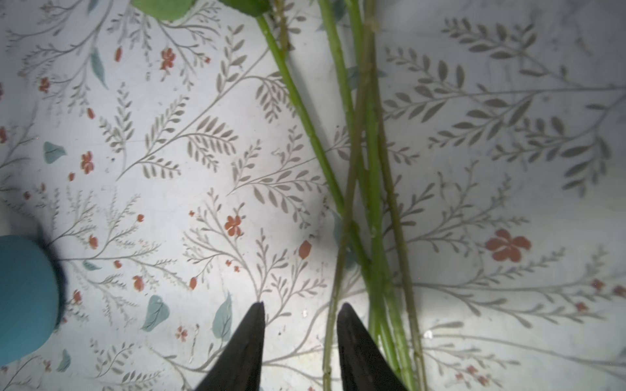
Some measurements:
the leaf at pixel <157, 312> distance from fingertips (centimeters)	12.8
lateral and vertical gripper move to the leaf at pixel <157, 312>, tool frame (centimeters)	10.4 left / 6.0 down
